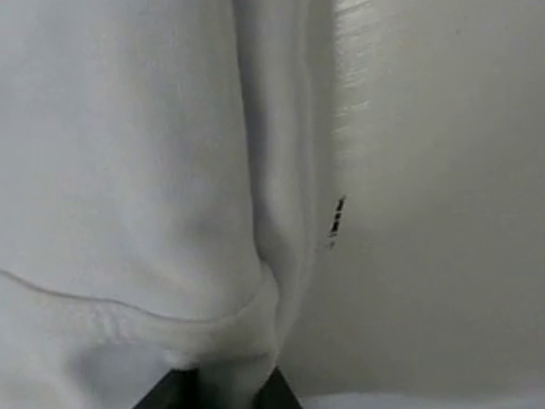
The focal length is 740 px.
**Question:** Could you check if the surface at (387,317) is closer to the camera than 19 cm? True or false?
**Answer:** True

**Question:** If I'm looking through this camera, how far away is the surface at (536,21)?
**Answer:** It's roughly 11 cm from the lens.

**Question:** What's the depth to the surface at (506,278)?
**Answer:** 12 cm from the camera.

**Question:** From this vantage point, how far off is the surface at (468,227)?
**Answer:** Looks like 12 cm.

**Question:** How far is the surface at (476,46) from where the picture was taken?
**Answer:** The surface at (476,46) sits about 11 cm away.

